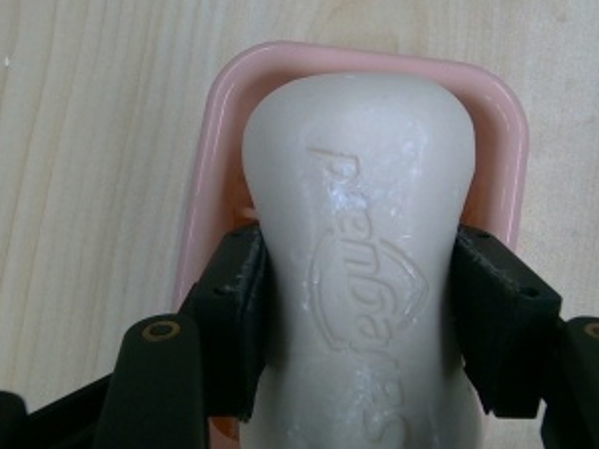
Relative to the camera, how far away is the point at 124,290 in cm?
15.4

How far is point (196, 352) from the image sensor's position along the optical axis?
0.063m

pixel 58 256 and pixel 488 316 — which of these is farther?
pixel 58 256

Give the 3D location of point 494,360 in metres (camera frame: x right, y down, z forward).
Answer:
(0.033, 0.023, 0.071)

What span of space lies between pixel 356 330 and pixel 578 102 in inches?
4.69

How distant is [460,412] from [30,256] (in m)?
0.152

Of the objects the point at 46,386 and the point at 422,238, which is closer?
the point at 422,238

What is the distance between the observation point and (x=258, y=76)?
0.395 ft

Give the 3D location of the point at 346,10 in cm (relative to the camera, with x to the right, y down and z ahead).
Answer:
(1.6, -7.3, 14.7)

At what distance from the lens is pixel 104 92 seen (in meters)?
0.158

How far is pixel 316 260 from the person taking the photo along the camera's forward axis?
0.074 metres

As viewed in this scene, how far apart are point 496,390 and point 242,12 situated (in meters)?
0.140

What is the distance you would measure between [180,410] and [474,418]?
0.057 m

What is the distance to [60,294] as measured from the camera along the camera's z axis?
0.157 meters

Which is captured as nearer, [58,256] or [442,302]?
[442,302]

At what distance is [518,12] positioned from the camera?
0.140m

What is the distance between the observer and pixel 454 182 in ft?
0.255

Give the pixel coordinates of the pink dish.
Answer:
(502, 140)
